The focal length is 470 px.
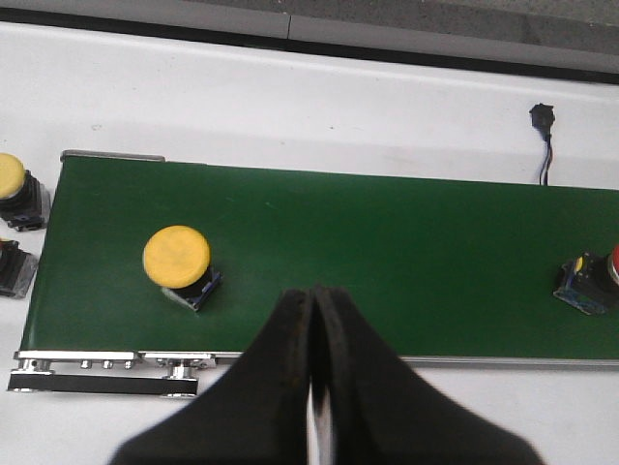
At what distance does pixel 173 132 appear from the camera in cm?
46.6

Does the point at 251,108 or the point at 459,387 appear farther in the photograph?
the point at 251,108

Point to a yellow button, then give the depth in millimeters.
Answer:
[176,258], 300 millimeters

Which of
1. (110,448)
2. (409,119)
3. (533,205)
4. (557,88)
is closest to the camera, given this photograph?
(110,448)

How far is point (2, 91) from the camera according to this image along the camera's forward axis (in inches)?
18.10

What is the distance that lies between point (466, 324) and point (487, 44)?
1.010 feet

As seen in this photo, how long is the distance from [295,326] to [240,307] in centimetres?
25.7

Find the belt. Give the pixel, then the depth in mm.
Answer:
(387, 252), 376 mm

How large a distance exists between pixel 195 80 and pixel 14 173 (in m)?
0.20

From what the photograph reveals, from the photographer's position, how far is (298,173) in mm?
392

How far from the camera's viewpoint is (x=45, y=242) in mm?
345

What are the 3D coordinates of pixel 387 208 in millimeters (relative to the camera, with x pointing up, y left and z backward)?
(2, -63, -390)

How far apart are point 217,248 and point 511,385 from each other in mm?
282

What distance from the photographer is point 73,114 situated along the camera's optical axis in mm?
460

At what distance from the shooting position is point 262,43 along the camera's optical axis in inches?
20.52

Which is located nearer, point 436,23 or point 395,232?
point 395,232

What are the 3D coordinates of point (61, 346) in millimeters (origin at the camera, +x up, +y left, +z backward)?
(-90, 166, -318)

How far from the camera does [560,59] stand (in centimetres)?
53.3

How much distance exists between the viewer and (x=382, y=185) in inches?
15.64
